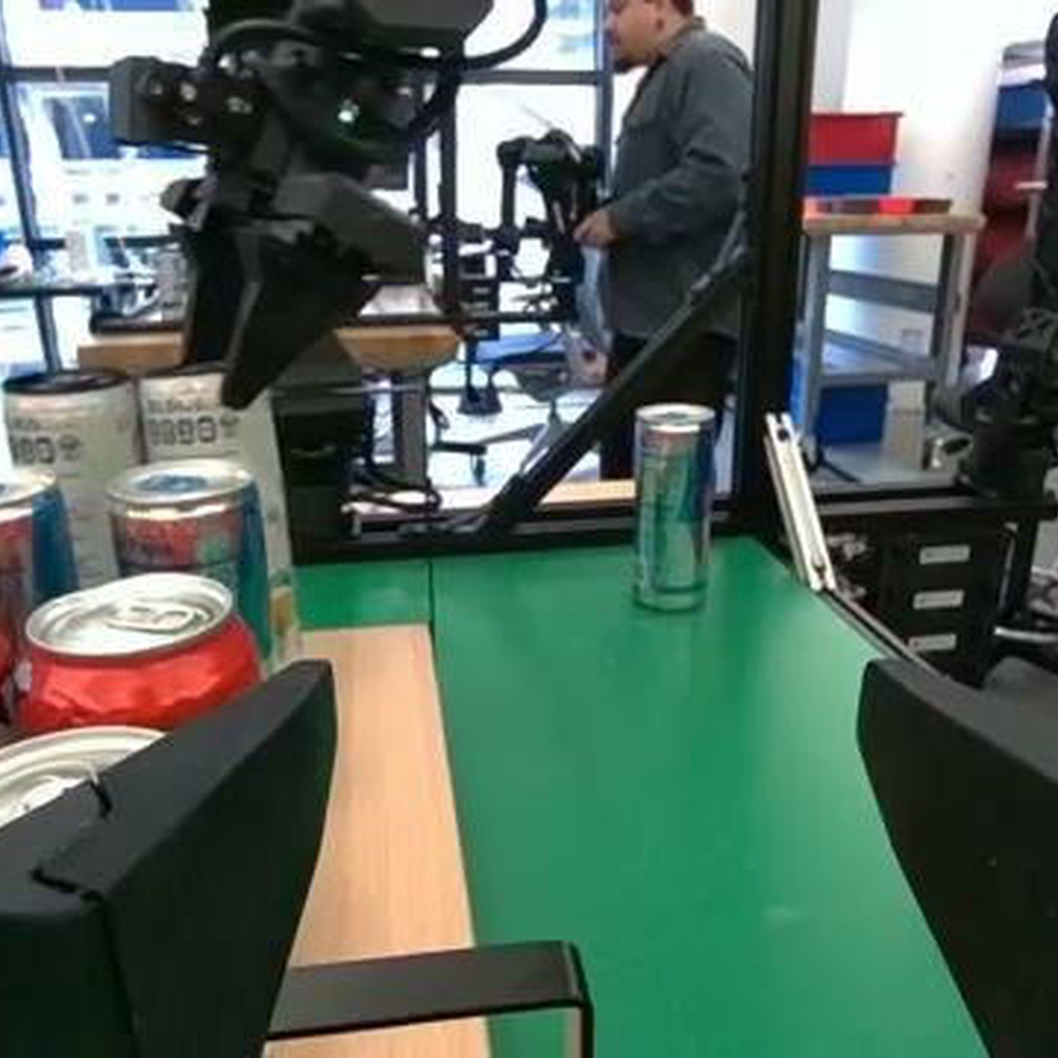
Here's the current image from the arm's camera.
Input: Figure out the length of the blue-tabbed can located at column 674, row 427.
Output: 14.7 cm.
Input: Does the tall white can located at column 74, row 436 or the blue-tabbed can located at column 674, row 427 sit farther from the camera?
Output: The blue-tabbed can.
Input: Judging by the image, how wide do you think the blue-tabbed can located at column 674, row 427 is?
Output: 5.2 cm.
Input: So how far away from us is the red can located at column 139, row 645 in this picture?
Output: 25.4 cm.
